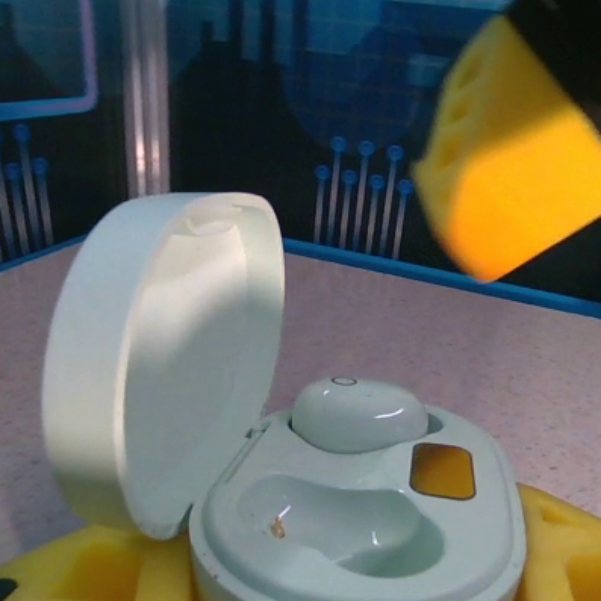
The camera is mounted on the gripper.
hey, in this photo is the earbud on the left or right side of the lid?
Right
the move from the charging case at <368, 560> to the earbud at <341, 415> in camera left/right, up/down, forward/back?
Left by 0.3cm, then up by 1.3cm, then forward by 2.0cm
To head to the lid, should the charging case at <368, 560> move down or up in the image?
Up
